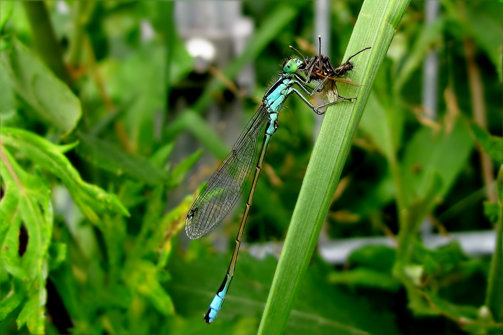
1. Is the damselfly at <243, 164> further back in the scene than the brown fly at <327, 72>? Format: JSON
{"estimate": true}
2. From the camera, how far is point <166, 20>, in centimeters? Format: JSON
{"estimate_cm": 9.4}
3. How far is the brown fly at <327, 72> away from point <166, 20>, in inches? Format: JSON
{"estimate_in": 1.4}
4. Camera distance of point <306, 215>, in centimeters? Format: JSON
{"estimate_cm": 5.3}
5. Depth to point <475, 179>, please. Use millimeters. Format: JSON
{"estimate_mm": 97}
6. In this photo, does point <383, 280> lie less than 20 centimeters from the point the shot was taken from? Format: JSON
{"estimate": true}
